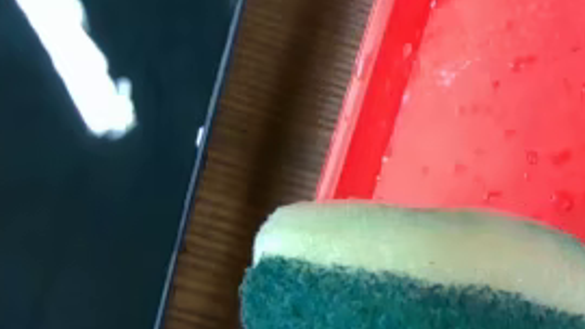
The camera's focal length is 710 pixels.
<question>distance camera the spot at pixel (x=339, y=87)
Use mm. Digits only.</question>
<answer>183</answer>
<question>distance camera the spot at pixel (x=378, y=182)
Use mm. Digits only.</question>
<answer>181</answer>
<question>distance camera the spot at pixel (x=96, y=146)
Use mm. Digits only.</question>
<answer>187</answer>
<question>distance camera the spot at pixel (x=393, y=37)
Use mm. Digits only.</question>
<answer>171</answer>
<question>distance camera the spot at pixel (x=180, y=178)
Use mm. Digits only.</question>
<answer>186</answer>
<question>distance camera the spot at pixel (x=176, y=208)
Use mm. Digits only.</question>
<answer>186</answer>
